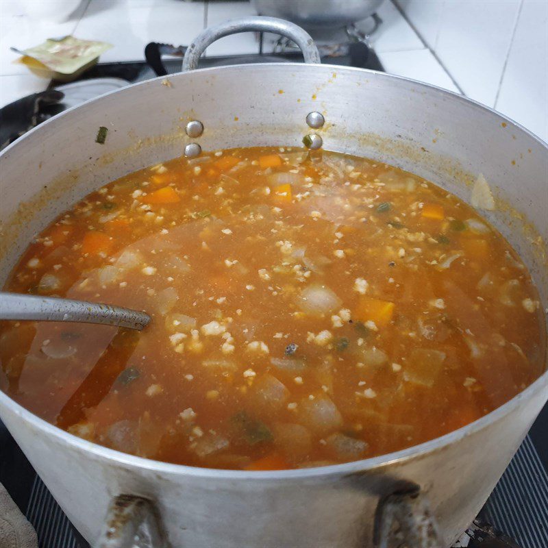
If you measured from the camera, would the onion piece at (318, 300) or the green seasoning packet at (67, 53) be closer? The onion piece, I think.
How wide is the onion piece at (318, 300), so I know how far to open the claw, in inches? I'd put it at 0.7 in.
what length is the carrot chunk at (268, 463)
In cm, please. It's about 2.3 cm long.
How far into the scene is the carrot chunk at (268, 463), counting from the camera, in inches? About 18.1 in from the camera.
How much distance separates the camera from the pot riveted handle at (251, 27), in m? Depth: 0.608 m.
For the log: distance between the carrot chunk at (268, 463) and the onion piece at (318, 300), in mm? roughly 119 mm
